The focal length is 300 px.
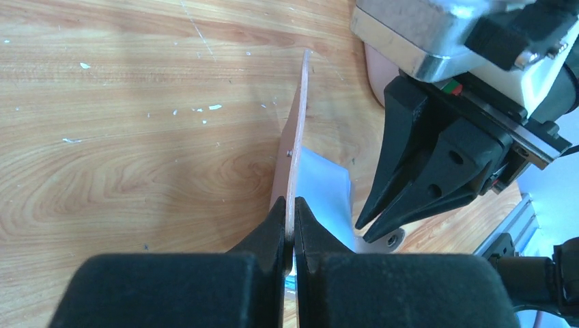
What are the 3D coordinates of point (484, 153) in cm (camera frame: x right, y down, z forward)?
(7.7, -0.6, 11.9)

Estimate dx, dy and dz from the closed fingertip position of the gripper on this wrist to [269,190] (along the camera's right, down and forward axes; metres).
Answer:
(-0.017, -0.002, 0.052)

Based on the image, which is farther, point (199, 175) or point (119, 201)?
point (199, 175)

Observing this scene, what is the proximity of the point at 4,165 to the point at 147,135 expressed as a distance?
5.8 centimetres

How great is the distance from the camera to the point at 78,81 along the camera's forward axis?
0.473 feet

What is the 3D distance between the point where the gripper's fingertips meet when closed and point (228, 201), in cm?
5.1

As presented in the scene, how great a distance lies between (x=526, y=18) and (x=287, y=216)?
93mm

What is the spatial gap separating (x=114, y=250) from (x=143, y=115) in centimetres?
7.2

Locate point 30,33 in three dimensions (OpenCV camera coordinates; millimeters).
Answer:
(-124, -63, 136)

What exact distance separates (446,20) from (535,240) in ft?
2.21

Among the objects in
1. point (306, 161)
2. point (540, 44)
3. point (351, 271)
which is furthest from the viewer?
point (306, 161)

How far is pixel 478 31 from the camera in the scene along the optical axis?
3.13 inches

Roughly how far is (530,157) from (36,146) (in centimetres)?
21.4

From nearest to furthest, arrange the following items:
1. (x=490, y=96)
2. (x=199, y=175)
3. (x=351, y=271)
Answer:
(x=351, y=271), (x=490, y=96), (x=199, y=175)

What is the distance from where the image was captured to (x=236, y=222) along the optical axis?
18.2 cm

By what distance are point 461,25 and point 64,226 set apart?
0.17 metres

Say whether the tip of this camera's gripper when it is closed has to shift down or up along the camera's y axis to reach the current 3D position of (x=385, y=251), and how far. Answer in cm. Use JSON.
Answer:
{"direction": "down", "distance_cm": 4.3}

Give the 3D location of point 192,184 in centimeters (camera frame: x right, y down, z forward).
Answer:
(-5.9, 1.0, 17.0)

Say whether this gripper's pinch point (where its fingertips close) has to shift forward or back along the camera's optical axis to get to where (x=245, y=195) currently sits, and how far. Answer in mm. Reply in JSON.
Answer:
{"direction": "forward", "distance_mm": 40}

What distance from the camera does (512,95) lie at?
11.9 cm

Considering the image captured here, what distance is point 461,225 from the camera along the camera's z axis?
0.38 meters

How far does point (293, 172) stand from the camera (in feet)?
0.39

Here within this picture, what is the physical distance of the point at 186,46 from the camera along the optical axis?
0.18 m

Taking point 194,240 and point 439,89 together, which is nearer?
point 439,89

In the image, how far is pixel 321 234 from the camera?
97 millimetres

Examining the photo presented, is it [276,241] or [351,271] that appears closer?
[351,271]

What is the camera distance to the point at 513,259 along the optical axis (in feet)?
1.22
